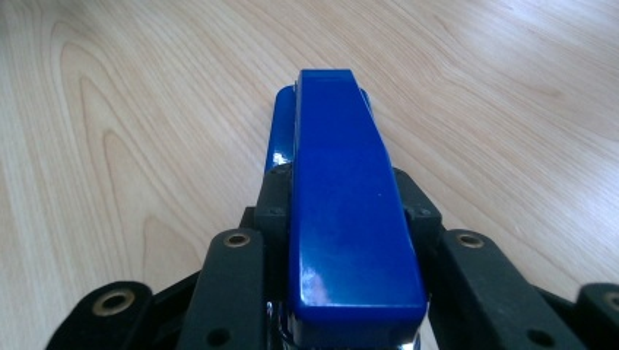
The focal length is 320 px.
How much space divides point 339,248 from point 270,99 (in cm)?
12.6

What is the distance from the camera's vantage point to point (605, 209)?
143mm

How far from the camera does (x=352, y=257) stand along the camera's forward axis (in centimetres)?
6.6

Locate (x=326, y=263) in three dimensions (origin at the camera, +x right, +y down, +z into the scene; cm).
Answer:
(0.4, 1.8, 6.5)

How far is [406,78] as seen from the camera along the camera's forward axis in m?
0.190

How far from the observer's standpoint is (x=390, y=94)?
18.1 centimetres

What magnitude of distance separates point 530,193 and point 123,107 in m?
0.210

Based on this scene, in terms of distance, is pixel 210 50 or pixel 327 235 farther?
pixel 210 50

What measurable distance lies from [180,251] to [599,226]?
0.589 feet

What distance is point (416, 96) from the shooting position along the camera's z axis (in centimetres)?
18.1

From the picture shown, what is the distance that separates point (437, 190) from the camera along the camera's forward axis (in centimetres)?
14.6

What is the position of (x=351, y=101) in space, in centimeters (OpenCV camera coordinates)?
(1.6, -2.8, 11.9)

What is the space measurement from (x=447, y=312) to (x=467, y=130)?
0.128m

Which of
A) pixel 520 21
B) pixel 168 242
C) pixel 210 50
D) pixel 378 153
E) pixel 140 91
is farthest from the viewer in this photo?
pixel 520 21

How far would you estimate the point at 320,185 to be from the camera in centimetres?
8.0

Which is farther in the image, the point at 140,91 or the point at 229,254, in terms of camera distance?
the point at 140,91

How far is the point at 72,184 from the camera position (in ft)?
0.470

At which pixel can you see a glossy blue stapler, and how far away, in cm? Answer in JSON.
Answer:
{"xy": [343, 212], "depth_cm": 7.4}
